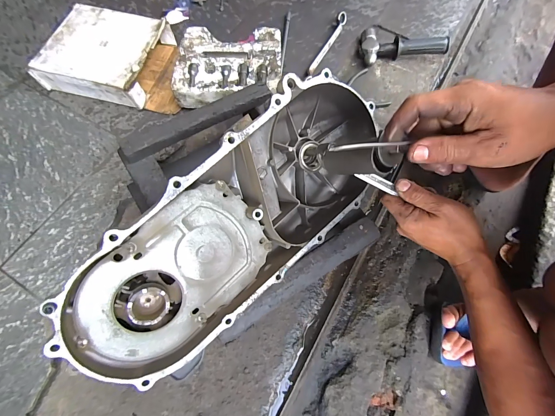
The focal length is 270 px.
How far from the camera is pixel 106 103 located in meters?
0.58

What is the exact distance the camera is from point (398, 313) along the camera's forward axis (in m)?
0.47

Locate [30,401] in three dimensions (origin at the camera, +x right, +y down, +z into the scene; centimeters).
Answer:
(-35.3, 27.6, 38.4)

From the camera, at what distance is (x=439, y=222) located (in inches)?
12.37

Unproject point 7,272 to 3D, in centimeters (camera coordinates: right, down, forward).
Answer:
(-44.5, 10.7, 44.4)

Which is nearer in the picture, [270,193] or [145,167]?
[270,193]

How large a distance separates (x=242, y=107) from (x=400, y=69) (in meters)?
0.45

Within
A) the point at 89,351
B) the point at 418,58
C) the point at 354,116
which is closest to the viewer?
the point at 89,351

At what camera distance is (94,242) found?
46.8 cm

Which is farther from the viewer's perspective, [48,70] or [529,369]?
[48,70]

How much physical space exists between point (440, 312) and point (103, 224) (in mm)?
620

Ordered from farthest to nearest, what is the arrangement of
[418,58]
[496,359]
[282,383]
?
[418,58]
[282,383]
[496,359]

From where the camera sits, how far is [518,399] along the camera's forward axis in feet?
0.85

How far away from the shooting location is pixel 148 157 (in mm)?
396

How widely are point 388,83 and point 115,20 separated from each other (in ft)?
2.05

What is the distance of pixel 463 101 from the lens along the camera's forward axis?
21.2cm

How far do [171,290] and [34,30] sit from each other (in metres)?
0.81

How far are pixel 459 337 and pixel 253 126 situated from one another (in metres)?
0.49

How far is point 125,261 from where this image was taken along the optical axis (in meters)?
0.25

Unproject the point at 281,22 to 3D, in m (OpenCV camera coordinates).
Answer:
(0.010, -0.468, 0.680)

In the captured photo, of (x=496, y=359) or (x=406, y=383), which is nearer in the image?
(x=496, y=359)

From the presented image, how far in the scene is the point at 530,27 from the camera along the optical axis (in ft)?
2.58

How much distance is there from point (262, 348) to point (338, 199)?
0.27 meters
